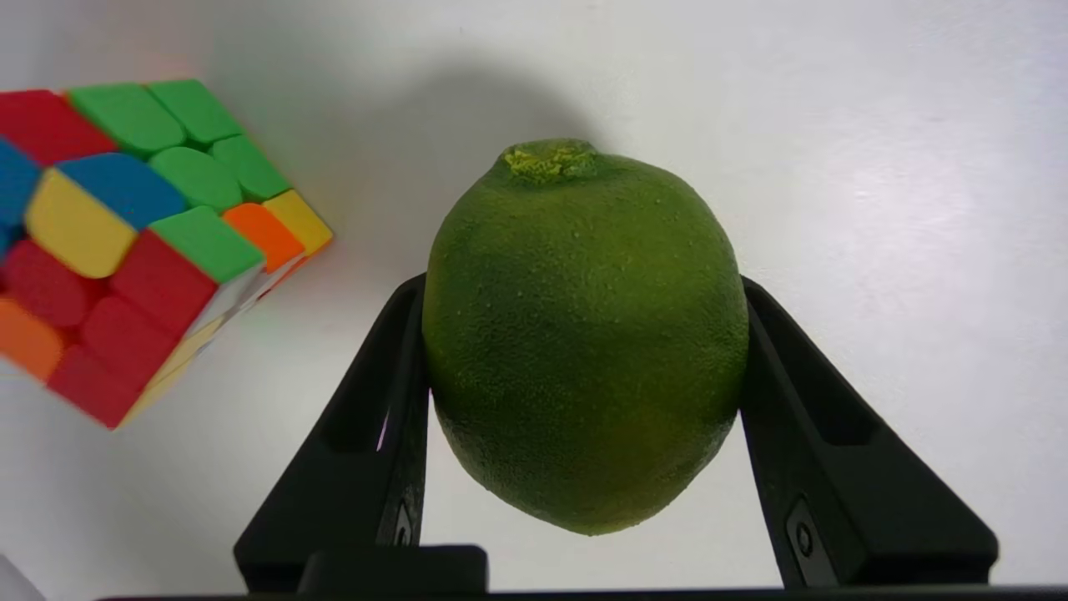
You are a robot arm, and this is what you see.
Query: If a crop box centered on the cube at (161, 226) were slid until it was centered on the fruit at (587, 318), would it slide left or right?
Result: Right
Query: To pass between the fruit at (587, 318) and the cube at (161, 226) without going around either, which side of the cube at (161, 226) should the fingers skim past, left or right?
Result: Right
